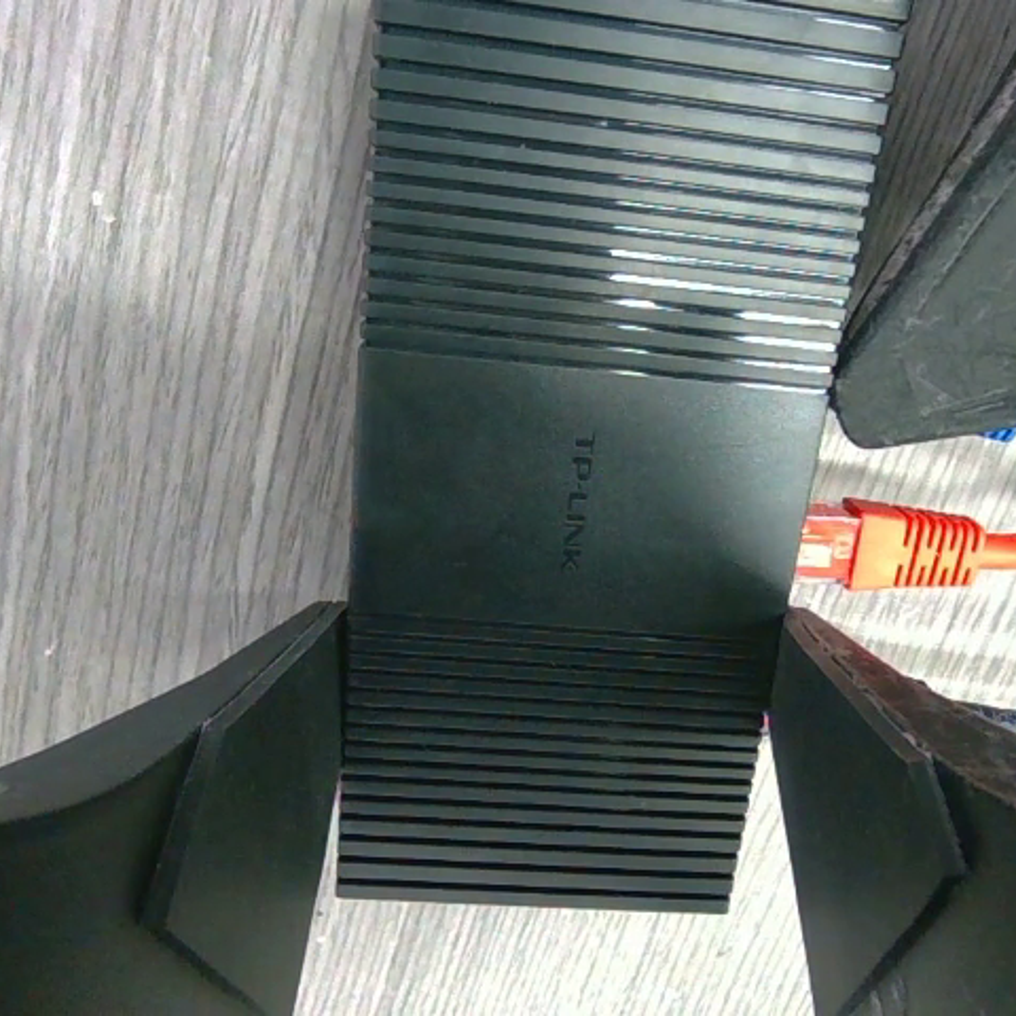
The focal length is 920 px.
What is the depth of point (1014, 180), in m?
0.103
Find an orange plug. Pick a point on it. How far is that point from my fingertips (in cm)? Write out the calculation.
Where the fingertips would meet: at (549, 623), depth ≈ 14.9 cm
Orange plug: at (877, 545), depth ≈ 14.4 cm
Ahead = object depth − fingertip depth = 14.4 − 14.9 = -0.5 cm
Right of the fingertips ≈ 5.2 cm
Down from the fingertips ≈ -1.3 cm
Distance = √(ahead² + right² + down²) = √((-0.5)² + 5.2² + (-1.3)²) = 5.4 cm
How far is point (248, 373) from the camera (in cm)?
14.4
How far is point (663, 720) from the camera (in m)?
0.141
